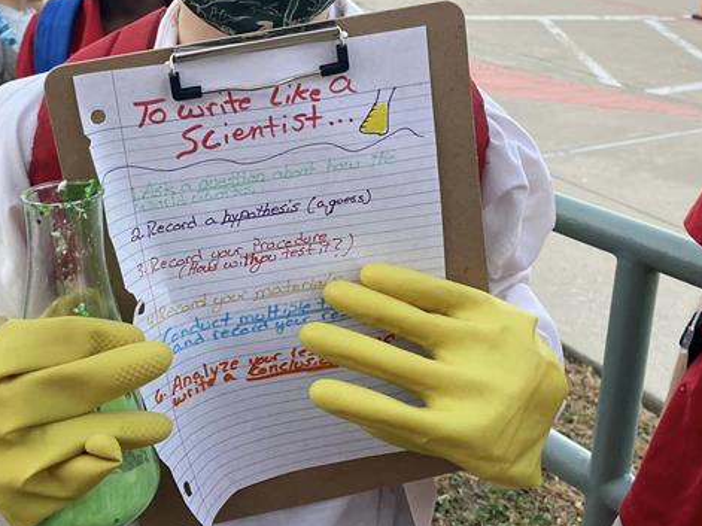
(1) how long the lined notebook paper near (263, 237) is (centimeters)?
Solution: 24.8
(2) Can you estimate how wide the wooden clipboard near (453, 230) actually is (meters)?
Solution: 0.222
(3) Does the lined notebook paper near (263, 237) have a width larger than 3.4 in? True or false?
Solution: True
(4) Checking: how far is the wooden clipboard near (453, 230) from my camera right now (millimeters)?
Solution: 655
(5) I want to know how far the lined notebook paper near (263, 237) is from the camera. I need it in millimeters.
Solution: 637
